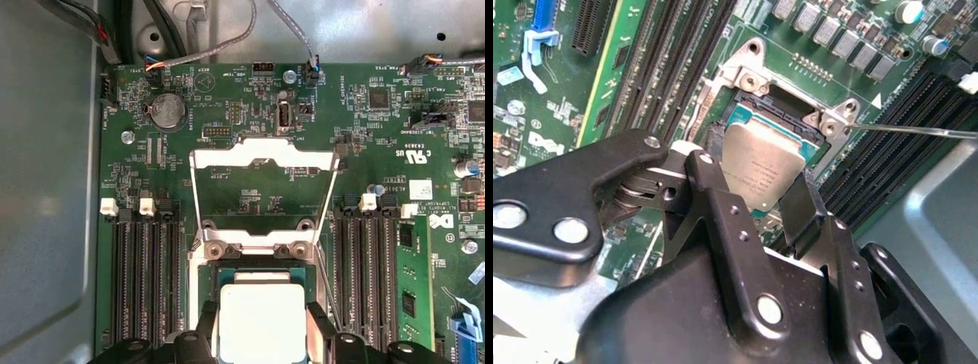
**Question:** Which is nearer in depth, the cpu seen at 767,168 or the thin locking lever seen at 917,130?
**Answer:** the thin locking lever

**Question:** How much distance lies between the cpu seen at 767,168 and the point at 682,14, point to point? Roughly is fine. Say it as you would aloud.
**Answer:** eight centimetres

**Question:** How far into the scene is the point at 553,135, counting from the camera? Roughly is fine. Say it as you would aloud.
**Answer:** sixteen centimetres

